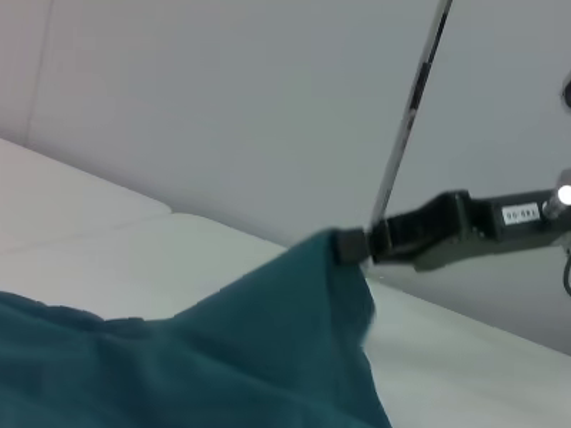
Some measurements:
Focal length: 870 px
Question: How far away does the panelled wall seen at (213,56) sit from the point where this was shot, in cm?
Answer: Close to 82.2 cm.

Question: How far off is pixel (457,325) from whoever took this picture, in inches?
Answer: Roughly 28.7 in.

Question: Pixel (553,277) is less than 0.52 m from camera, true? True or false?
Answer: False.

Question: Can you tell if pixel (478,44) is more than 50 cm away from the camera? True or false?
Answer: True.

